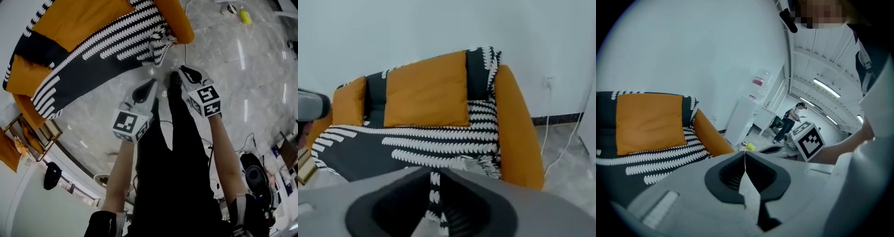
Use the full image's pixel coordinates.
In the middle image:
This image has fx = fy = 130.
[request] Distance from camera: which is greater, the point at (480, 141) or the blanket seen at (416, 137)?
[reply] the blanket seen at (416, 137)
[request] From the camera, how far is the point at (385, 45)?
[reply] 0.735 meters
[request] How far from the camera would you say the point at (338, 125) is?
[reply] 0.946 meters
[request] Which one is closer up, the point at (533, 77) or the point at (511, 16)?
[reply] the point at (511, 16)
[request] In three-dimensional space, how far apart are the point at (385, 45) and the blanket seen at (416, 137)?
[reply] 0.642 meters
